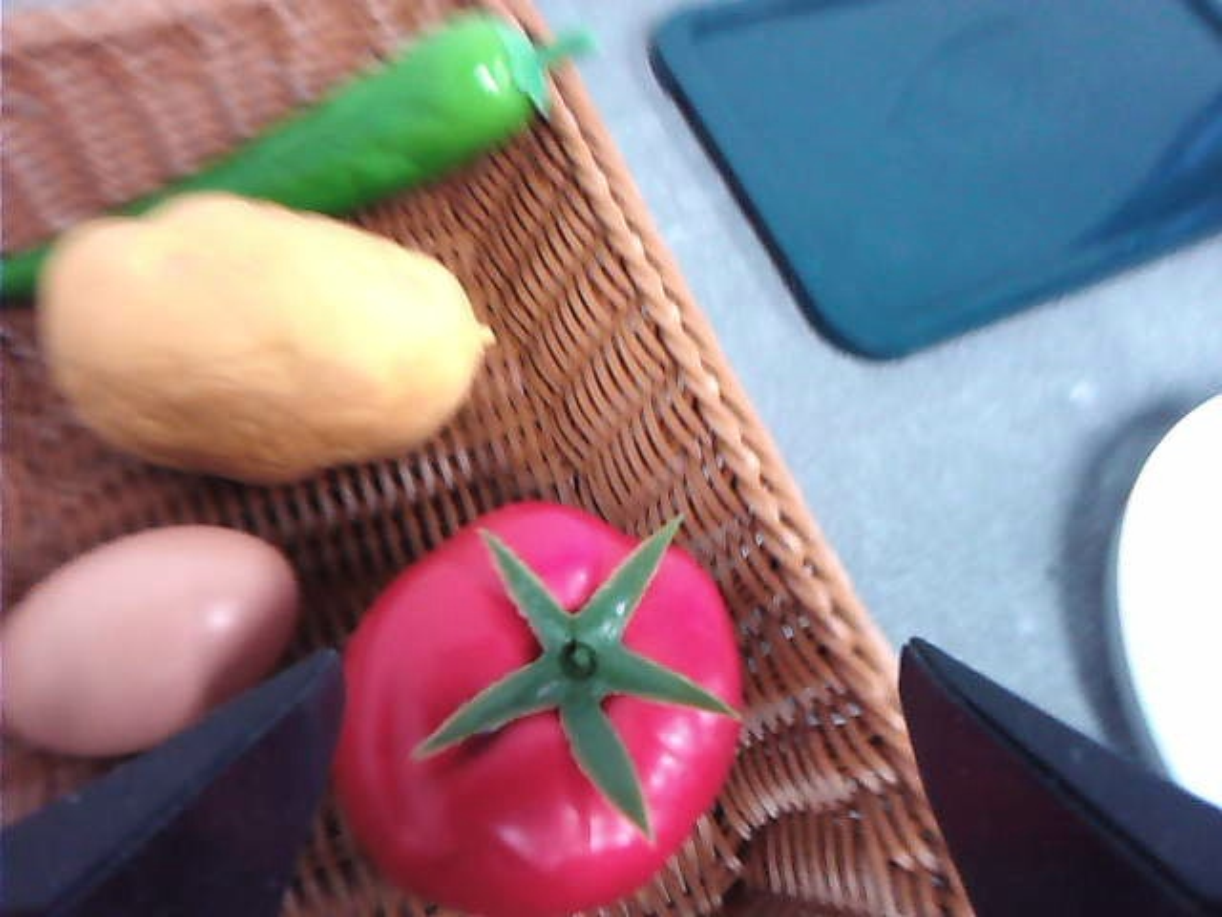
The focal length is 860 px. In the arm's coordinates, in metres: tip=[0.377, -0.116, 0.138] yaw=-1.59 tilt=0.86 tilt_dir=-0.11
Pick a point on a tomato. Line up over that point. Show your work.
Tomato: at (510, 784)
Going straight down, the gripper lands at: (613, 716)
Offset right in the picture ≈ -0.017 m
Offset up in the picture ≈ -0.010 m
Picture right, in the arm's axes = (cos(yaw), sin(yaw)) = (cos(-1.59), sin(-1.59)) = (-0.019, -1.000)
Picture up, in the arm's axes = (-sin(yaw), cos(yaw)) = (1.000, -0.019)
Move = offset right × picture right + offset up × picture up = -0.017 × (-0.019, -1.000) + (-0.010) × (1.000, -0.019) = (-0.010, 0.017) m
Goal = tip + move = (0.377, -0.116) + (-0.010, 0.017) = (0.367, -0.099) m
Distance to move = √((-0.010)² + 0.017²) = 0.01972 m
Lined up to begin with (within 0.02 m)? 0.01972 < 0.02, so yes
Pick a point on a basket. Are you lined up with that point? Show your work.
Basket: at (608, 409)
Going straight down, the gripper lands at: (613, 716)
Offset right in the picture ≈ 0.002 m
Offset up in the picture ≈ 0.088 m
Picture right, in the arm's axes = (cos(yaw), sin(yaw)) = (cos(-1.59), sin(-1.59)) = (-0.019, -1.000)
Picture up, in the arm's axes = (-sin(yaw), cos(yaw)) = (1.000, -0.019)
Move = offset right × picture right + offset up × picture up = 0.002 × (-0.019, -1.000) + 0.088 × (1.000, -0.019) = (0.088, -0.004) m
Goal = tip + move = (0.377, -0.116) + (0.088, -0.004) = (0.465, -0.120) m
Distance to move = √(0.088² + (-0.004)²) = 0.088 m
Lined up (within 0.02 m)? 0.088 ≥ 0.02, so no
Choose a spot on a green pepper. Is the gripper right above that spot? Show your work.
Green pepper: at (413, 119)
Going straight down, the gripper lands at: (613, 716)
Offset right in the picture ≈ -0.050 m
Offset up in the picture ≈ 0.147 m
Picture right, in the arm's axes = (cos(yaw), sin(yaw)) = (cos(-1.59), sin(-1.59)) = (-0.019, -1.000)
Picture up, in the arm's axes = (-sin(yaw), cos(yaw)) = (1.000, -0.019)
Move = offset right × picture right + offset up × picture up = -0.050 × (-0.019, -1.000) + 0.147 × (1.000, -0.019) = (0.148, 0.047) m
Goal = tip + move = (0.377, -0.116) + (0.148, 0.047) = (0.525, -0.069) m
Distance to move = √(0.148² + 0.047²) = 0.155 m
Lined up (within 0.02 m)? 0.155 ≥ 0.02, so no
